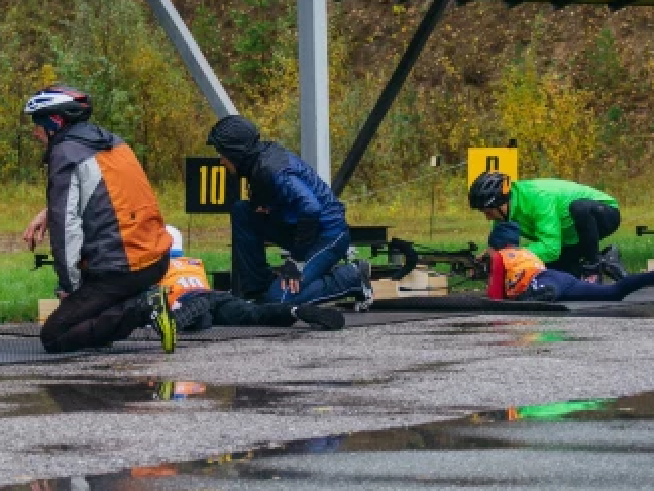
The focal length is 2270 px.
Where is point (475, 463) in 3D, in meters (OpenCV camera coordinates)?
(0.56, 0.82, 8.59)

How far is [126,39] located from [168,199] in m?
14.0

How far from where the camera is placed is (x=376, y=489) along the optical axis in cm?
789

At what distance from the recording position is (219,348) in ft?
48.7

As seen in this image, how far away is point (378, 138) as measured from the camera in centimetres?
7504

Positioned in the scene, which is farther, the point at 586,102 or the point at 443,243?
the point at 586,102

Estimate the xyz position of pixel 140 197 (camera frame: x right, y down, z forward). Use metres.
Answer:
(-1.21, -0.31, 14.64)

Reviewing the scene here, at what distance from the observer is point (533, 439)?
9.34 m

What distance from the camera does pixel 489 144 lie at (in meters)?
75.6

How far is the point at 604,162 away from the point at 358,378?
198 feet

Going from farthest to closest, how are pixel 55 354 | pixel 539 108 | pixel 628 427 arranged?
pixel 539 108, pixel 55 354, pixel 628 427

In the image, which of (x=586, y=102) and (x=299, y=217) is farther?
(x=586, y=102)

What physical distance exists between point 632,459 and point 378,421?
1.78 metres

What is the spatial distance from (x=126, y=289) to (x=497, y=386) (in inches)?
142

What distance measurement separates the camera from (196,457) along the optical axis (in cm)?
889

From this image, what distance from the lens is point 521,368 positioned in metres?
12.7

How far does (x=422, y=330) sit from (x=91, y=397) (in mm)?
5183

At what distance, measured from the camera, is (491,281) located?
19166mm

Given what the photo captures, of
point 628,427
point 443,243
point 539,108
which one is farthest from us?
point 539,108

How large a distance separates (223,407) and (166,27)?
7449mm

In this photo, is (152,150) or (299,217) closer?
(299,217)

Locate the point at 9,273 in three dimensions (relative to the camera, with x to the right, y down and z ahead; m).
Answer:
(-4.71, 0.42, 33.46)

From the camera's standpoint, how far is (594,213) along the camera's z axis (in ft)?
64.5
